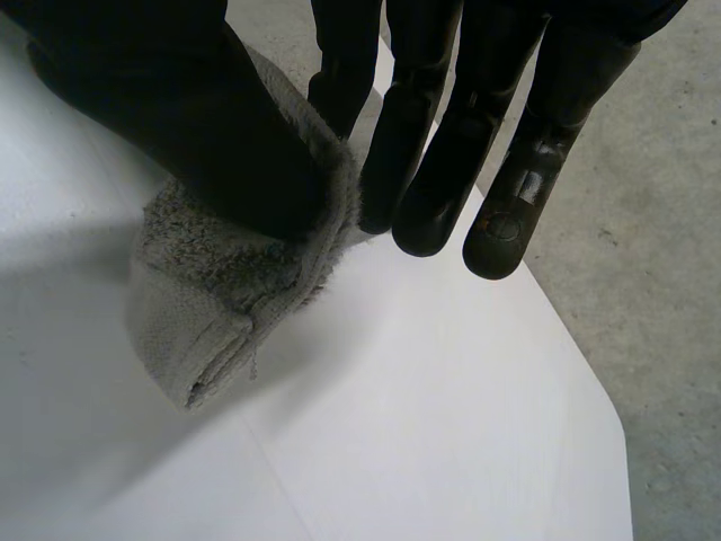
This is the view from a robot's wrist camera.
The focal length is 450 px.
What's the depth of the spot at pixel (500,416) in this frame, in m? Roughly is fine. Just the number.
0.32
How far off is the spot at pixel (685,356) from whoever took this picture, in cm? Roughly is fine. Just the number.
56
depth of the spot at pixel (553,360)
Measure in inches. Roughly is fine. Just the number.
19
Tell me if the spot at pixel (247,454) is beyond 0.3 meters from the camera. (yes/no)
No.
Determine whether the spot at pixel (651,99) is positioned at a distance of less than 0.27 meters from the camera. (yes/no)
No.
